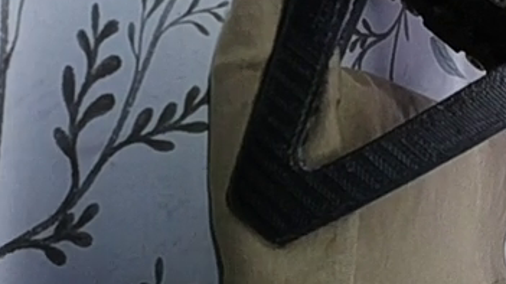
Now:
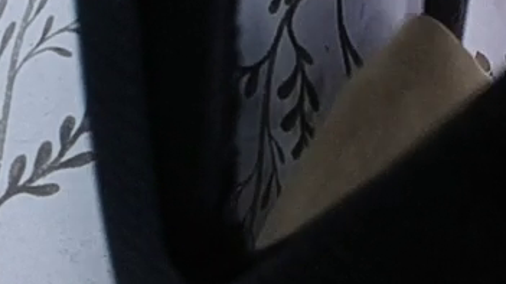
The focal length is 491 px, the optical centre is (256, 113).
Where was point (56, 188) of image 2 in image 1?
[172, 146]
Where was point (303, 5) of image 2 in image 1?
[371, 50]
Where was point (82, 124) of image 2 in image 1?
[205, 97]
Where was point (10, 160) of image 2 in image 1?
[139, 110]
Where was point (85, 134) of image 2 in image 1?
[205, 106]
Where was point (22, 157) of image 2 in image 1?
[149, 110]
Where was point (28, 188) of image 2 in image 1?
[148, 139]
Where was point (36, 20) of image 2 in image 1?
out of view
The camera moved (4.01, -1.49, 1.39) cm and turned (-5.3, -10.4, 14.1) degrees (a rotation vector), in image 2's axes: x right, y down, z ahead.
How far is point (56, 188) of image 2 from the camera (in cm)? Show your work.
In image 1: (172, 146)
Lens distortion: too large to triangulate
Estimated depth ≈ 8.8 cm
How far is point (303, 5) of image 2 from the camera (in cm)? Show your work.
In image 1: (371, 50)
Lens distortion: small
With the camera's turn undone = (371, 50) rotated by (5.3, 10.4, -14.1) degrees = (446, -42)
Disparity in x = 446 - 303 = 143 px
Pixels from centre = 446 - 256 = 190 px
Depth = (focal length · move right - pixels from centre · move ahead) / disparity = (491 · 4.01 - 190 · 1.39) / 143 = (1968.91 - 264.1) / 143 = 1704.81 / 143 = 11.9 cm
